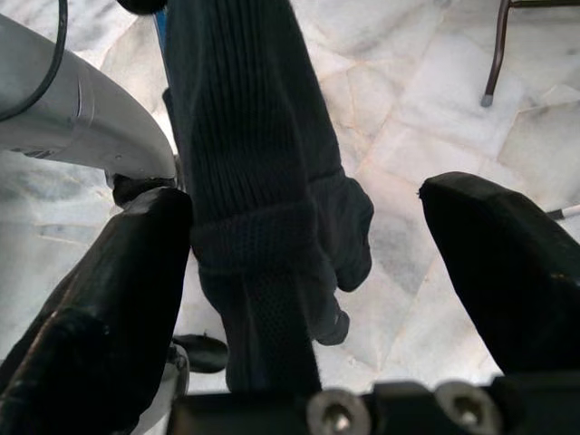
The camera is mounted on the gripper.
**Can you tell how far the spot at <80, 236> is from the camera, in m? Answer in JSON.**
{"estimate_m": 0.866}

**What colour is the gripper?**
The gripper fingers are black.

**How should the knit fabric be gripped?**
Gently pinch the fabric

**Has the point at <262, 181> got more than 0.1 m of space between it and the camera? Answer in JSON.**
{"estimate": false}

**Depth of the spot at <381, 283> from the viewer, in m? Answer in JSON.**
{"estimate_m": 0.816}

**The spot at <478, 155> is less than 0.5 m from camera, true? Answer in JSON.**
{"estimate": false}

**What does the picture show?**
Dark, ribbed knit fabric items, possibly socks, hang between two black gripper fingers above a marble-like floor.

